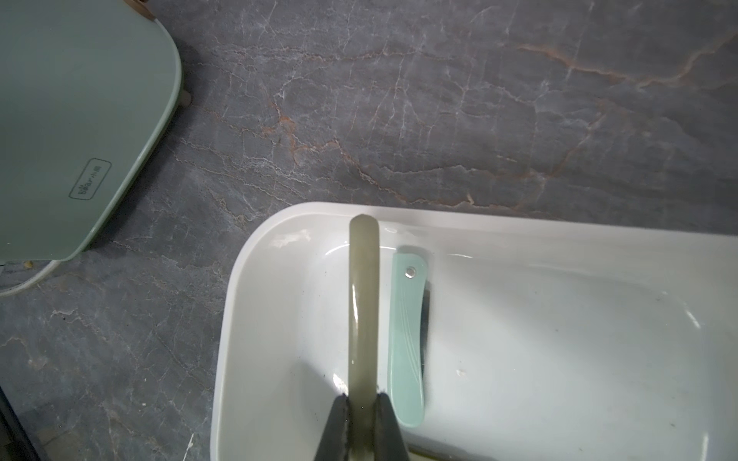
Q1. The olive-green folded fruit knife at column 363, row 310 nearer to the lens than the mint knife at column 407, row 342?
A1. yes

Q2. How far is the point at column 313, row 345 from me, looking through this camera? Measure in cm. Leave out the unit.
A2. 18.6

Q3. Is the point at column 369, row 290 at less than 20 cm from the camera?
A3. yes

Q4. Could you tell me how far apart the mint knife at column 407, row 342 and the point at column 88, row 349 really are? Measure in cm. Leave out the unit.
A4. 32.1

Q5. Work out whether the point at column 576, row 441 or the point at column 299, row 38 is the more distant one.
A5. point at column 299, row 38

